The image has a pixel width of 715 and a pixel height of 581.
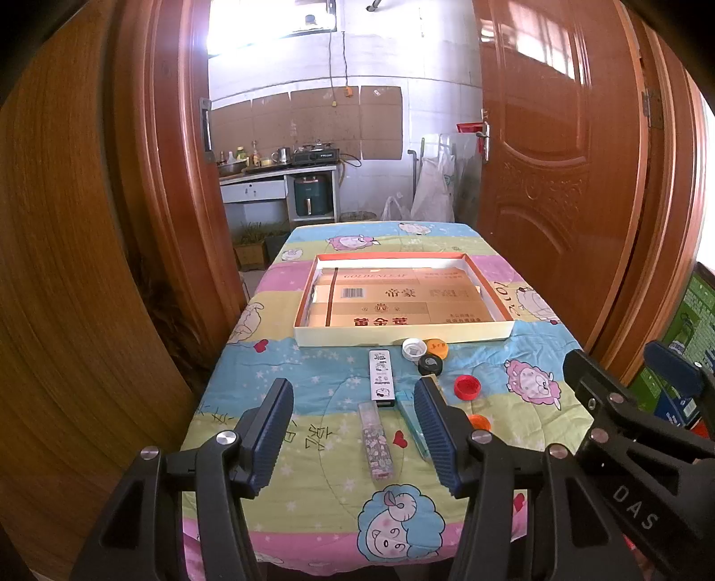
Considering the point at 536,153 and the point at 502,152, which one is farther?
the point at 502,152

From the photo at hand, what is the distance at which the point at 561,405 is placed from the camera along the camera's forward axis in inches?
9.74

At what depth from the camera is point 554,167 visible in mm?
569

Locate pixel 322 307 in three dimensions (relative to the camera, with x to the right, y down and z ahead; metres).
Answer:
(-0.051, -0.007, 0.427)

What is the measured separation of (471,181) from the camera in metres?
1.553

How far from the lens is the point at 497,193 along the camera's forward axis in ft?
3.119

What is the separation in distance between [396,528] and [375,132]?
92.29 inches

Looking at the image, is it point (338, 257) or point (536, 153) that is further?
point (536, 153)

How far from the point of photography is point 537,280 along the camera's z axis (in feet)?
2.531

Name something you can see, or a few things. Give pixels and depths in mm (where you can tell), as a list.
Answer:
- clear patterned case (376,440)
- tabletop (277,358): 340 mm
- shallow box (402,333): 344 mm
- white printed stick box (381,373): 306 mm
- teal case (414,427)

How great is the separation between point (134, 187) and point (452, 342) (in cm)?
44.1

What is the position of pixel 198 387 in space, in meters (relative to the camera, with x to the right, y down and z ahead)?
(-0.206, 0.098, 0.309)

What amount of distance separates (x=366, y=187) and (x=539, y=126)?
1640 millimetres

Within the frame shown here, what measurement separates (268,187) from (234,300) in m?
1.537

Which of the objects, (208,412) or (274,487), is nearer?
(274,487)

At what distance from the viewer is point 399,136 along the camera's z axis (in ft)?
6.155

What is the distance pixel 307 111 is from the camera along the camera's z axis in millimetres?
1756

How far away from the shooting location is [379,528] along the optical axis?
173 millimetres
